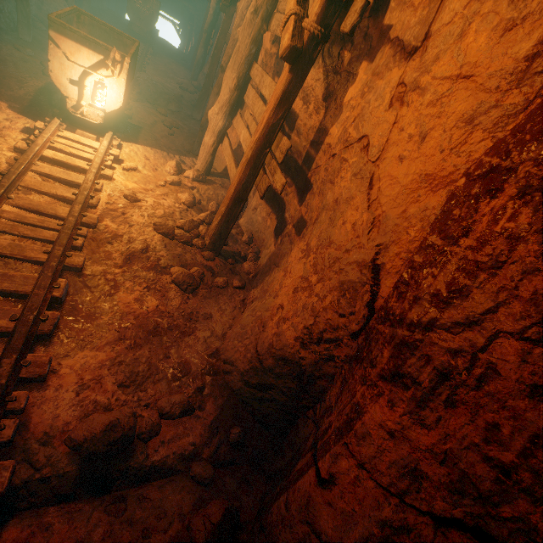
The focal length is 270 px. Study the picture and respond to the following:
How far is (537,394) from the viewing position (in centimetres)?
111

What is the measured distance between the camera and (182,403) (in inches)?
94.3

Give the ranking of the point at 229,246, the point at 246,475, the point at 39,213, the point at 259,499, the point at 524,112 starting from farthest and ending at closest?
the point at 229,246
the point at 39,213
the point at 246,475
the point at 259,499
the point at 524,112

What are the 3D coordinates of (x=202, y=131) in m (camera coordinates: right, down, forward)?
(-1.62, -3.26, 6.34)

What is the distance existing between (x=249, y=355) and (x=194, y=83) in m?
11.7

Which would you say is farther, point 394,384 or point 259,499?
point 259,499

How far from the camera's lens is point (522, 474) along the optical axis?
112cm

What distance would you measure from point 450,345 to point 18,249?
378cm

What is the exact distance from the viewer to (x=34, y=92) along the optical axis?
4941 mm

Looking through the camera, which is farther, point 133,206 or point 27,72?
point 27,72

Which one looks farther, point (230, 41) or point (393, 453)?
point (230, 41)

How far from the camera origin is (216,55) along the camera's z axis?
24.6ft

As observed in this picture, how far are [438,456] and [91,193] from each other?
4.61m

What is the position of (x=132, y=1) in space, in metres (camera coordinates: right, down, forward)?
(-5.02, -9.77, 9.82)

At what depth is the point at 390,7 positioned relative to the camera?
8.27 ft

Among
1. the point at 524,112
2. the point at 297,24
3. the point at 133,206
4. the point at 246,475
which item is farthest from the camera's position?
the point at 133,206

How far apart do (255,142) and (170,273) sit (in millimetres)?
1960

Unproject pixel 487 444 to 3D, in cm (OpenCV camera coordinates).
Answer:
(97, 77, 122)

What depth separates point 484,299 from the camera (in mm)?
1288

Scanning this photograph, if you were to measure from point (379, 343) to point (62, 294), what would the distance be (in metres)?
2.89

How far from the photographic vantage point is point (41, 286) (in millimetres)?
2504

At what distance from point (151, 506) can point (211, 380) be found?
3.31ft

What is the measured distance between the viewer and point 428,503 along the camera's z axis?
1.33 meters
